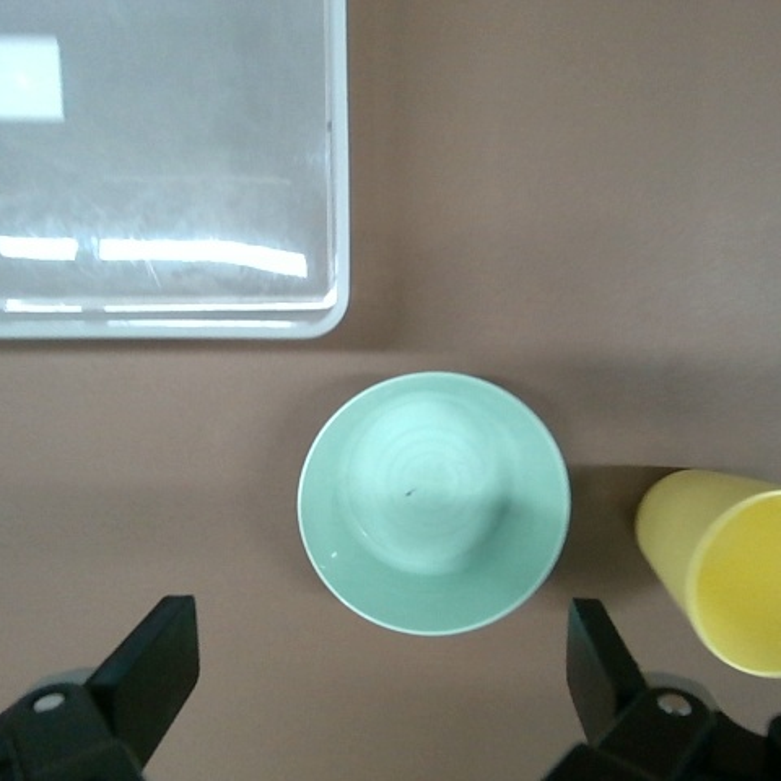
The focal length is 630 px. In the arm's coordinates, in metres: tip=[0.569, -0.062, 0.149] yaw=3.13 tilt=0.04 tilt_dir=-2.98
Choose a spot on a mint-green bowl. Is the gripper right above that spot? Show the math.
Mint-green bowl: at (436, 500)
Spot straight below the gripper: (390, 495)
Error right in the image ≈ 0.023 m
Error up in the image ≈ -0.004 m
Image right, in the arm's axes = (cos(yaw), sin(yaw)) = (cos(3.13), sin(3.13)) = (-1.000, 0.012)
Image up, in the arm's axes = (-sin(yaw), cos(yaw)) = (-0.012, -1.000)
Move = error right * image right + error up * image up = 0.023 * (-1.000, 0.012) + (-0.004) * (-0.012, -1.000) = (-0.023, 0.004) m
New position = tip + move = (0.569, -0.062) + (-0.023, 0.004) = (0.546, -0.058) m
Distance to move = sqrt((-0.023)^2 + 0.004^2) = 0.023 m
Lined up (within 0.02 m)? 0.023 >= 0.02, so no
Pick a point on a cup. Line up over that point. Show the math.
Cup: at (768, 568)
Spot straight below the gripper: (390, 495)
Error right in the image ≈ 0.182 m
Error up in the image ≈ -0.037 m
Image right, in the arm's axes = (cos(yaw), sin(yaw)) = (cos(3.13), sin(3.13)) = (-1.000, 0.012)
Image up, in the arm's axes = (-sin(yaw), cos(yaw)) = (-0.012, -1.000)
Move = error right * image right + error up * image up = 0.182 * (-1.000, 0.012) + (-0.037) * (-0.012, -1.000) = (-0.182, 0.039) m
New position = tip + move = (0.569, -0.062) + (-0.182, 0.039) = (0.387, -0.023) m
Distance to move = sqrt((-0.182)^2 + 0.039^2) = 0.186 m
Lined up before the move (within 0.02 m)? 0.186 >= 0.02, so no
